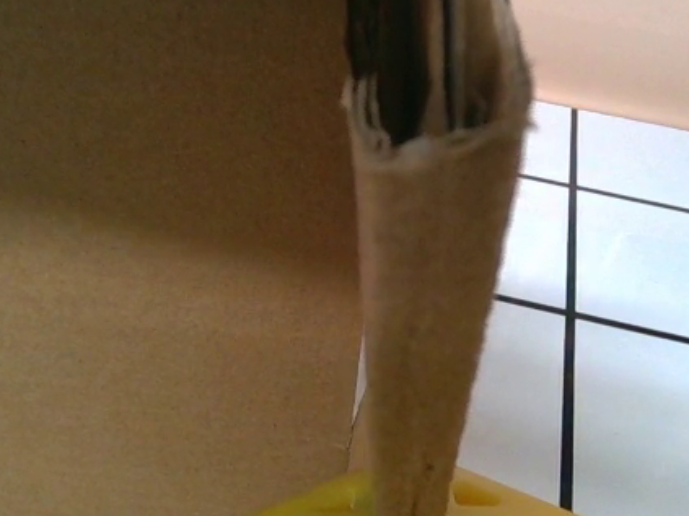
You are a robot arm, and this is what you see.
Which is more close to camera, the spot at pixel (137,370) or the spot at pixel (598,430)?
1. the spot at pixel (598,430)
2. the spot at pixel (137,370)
2.
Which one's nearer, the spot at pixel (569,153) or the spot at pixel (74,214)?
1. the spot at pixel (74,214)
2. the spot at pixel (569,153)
1.
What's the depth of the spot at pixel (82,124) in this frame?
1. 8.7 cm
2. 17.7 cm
1.
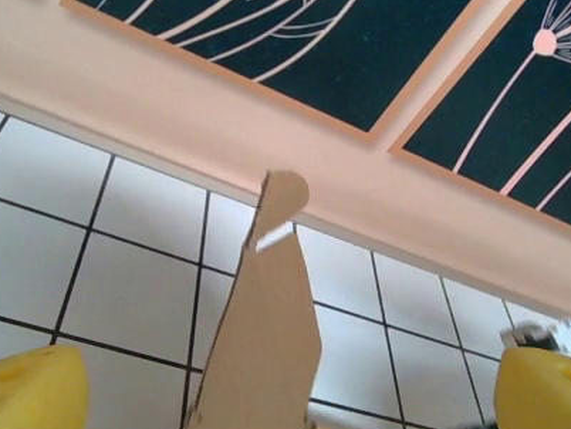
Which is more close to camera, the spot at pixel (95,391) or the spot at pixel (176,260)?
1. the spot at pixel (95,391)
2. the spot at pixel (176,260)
1.
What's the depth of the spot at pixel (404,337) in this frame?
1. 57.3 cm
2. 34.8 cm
1.
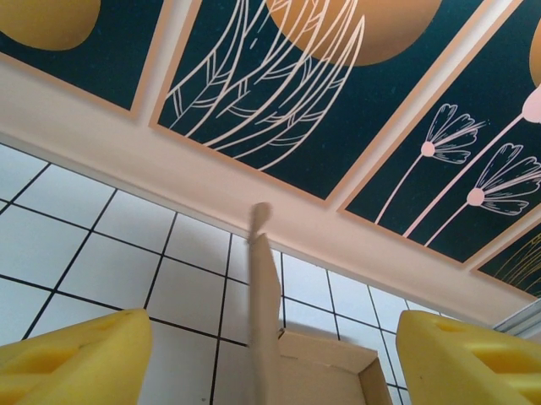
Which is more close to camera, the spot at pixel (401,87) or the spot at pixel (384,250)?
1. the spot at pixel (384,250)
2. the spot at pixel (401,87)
2.
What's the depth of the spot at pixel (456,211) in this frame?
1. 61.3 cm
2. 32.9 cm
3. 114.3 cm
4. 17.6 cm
1.
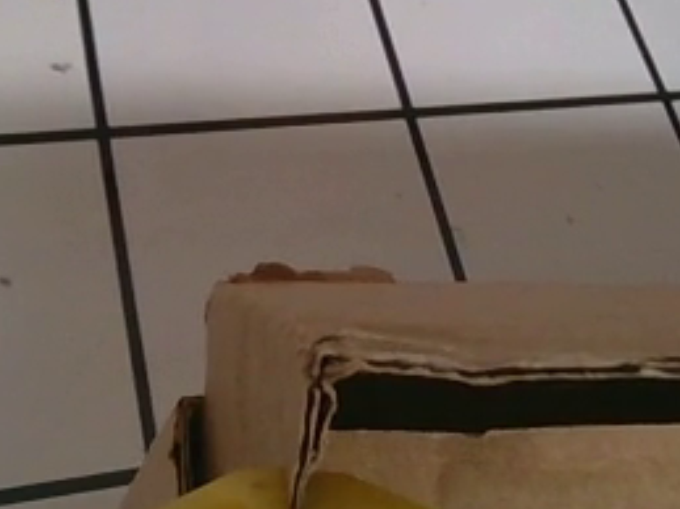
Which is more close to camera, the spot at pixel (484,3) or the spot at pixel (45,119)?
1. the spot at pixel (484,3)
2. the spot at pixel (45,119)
2.
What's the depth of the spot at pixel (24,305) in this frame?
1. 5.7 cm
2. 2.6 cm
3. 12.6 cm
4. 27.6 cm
4.
